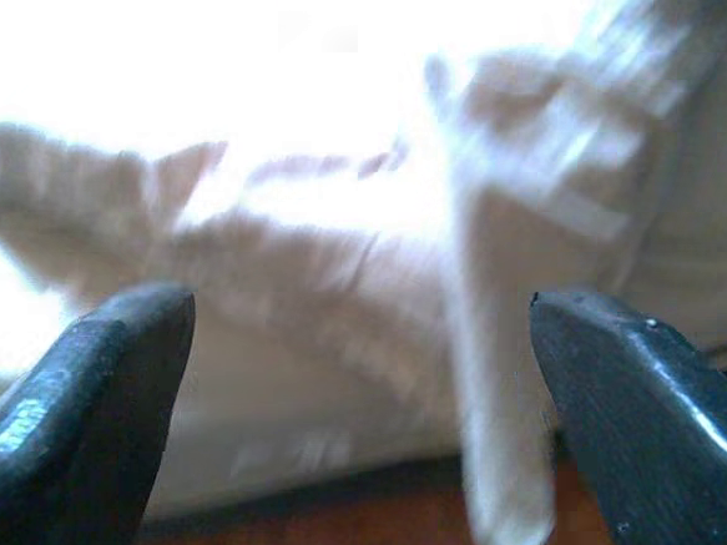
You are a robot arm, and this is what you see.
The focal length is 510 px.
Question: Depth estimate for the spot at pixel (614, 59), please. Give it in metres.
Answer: 0.252

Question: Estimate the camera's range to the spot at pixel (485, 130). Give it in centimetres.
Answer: 23.0

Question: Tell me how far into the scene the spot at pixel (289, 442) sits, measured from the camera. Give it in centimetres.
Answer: 38.8

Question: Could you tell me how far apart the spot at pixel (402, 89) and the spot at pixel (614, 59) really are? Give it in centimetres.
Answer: 11.3

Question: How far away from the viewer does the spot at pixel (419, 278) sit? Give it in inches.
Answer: 8.3

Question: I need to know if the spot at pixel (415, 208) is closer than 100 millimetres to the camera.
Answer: No

